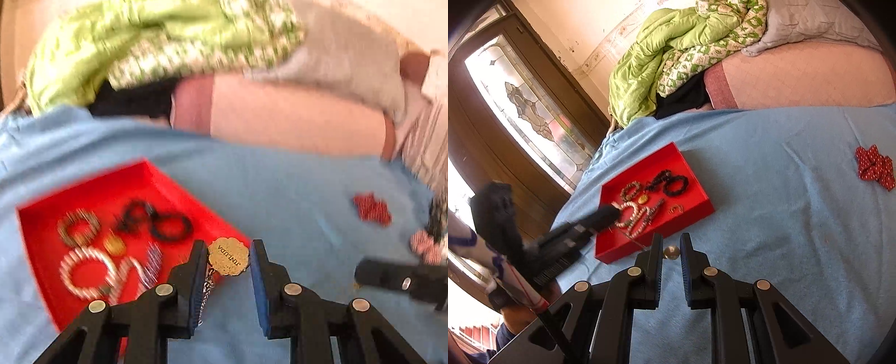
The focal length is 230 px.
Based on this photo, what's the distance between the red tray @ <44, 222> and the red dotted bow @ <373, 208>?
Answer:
22.9 inches
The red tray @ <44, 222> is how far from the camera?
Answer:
9.6 inches
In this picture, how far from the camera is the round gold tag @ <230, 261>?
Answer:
4.4 inches
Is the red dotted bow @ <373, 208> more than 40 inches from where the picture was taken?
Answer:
no
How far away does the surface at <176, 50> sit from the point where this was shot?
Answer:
20.0 inches
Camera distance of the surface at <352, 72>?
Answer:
22.5 inches
